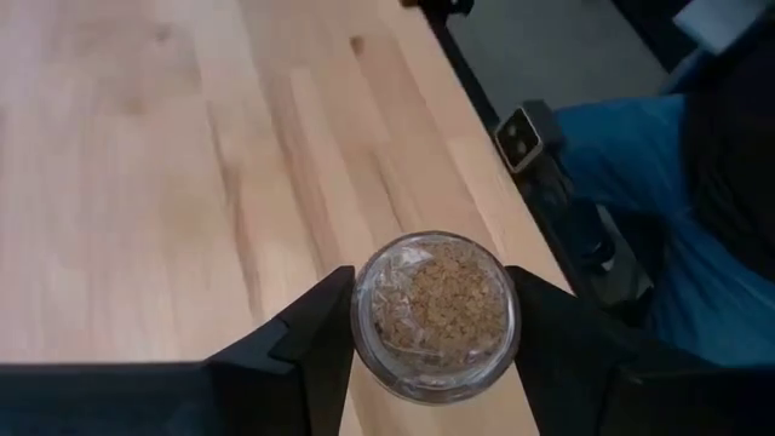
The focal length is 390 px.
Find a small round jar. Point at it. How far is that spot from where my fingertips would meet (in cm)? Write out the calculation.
Where the fingertips would meet: at (427, 290), depth ~ 11.0 cm
Small round jar: at (434, 309), depth ~ 8.6 cm
Forward = object depth - fingertip depth = 8.6 - 11.0 = -2.4 cm
Right of the fingertips ~ -0.1 cm
Down from the fingertips ~ 0.0 cm
Distance = sqrt(forward**2 + right**2 + down**2) = sqrt((-2.4)**2 + (-0.1)**2 + 0.0**2) = 2.4 cm
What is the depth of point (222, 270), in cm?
26.7
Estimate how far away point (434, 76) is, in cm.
38.4
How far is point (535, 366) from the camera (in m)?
0.084
